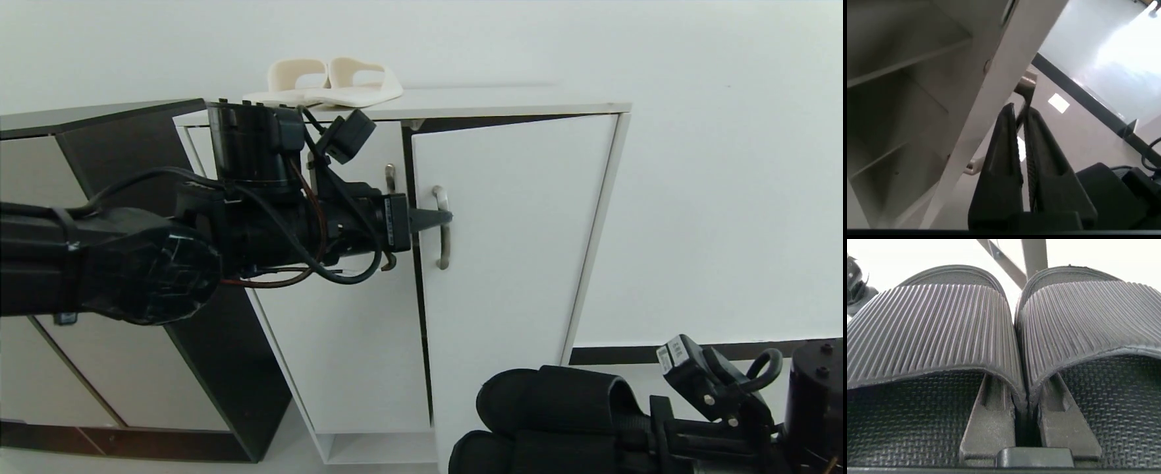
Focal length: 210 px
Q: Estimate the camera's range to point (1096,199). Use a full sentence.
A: The range from the camera to point (1096,199) is 0.263 metres.
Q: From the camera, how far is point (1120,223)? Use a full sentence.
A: The range from the camera to point (1120,223) is 0.245 metres.
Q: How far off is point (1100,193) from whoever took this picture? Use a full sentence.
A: Measured from the camera, point (1100,193) is 0.269 metres away.
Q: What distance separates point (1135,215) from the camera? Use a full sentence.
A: From where the picture was taken, point (1135,215) is about 0.252 metres away.
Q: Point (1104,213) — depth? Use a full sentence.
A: Point (1104,213) is at a depth of 0.251 metres.
